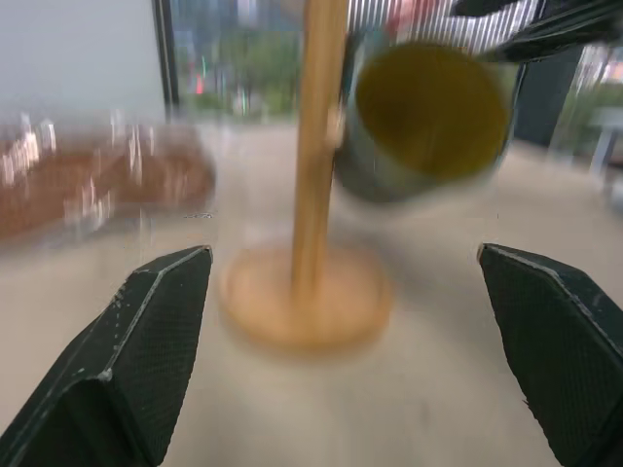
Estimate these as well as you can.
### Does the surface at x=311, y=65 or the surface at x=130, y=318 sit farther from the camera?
surface at x=311, y=65

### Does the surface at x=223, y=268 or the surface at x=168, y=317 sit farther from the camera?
surface at x=223, y=268

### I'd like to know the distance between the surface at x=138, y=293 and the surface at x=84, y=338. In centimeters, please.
1.1

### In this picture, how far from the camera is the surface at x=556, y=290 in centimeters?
7.0

